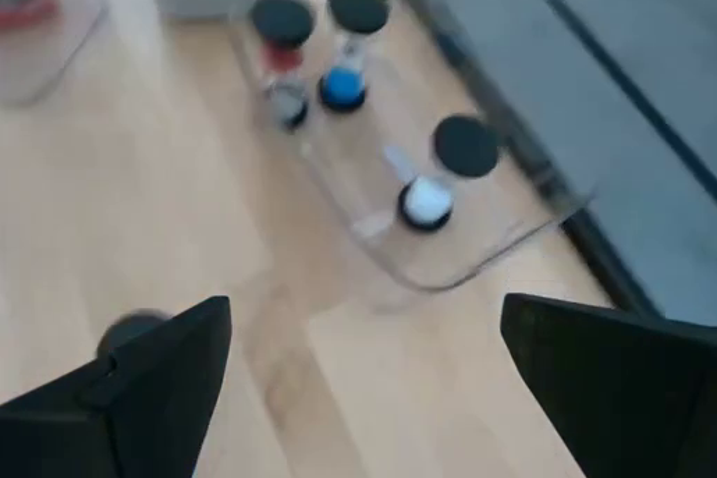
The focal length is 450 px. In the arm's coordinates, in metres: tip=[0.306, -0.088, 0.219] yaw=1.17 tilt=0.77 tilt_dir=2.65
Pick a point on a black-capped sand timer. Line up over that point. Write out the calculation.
Black-capped sand timer: pixel (361, 24)
Going straight down, the gripper lands at: (318, 393)
Error right in the picture ≈ 0.023 m
Error up in the picture ≈ 0.243 m
Picture right, in the arm's axes = (cos(yaw), sin(yaw)) = (cos(1.17), sin(1.17)) = (0.390, 0.921)
Picture up, in the arm's axes = (-sin(yaw), cos(yaw)) = (-0.921, 0.390)
Move = error right × picture right + error up × picture up = 0.023 × (0.390, 0.921) + 0.243 × (-0.921, 0.390) = (-0.215, 0.116) m
Target = tip + move = (0.306, -0.088) + (-0.215, 0.116) = (0.091, 0.028) m
Distance to move = √((-0.215)² + 0.116²) = 0.244 m
Lined up already (within 0.02 m)? 0.244 ≥ 0.02, so no
